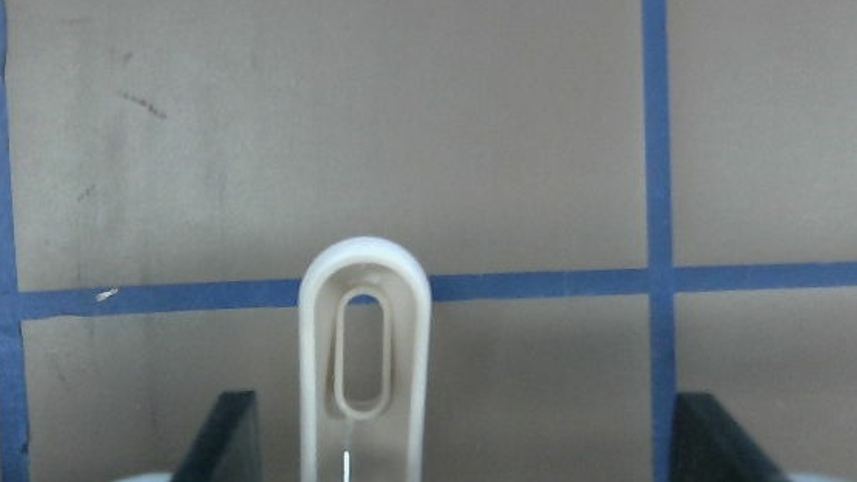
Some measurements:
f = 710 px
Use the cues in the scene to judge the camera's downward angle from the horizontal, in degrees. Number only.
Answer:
84
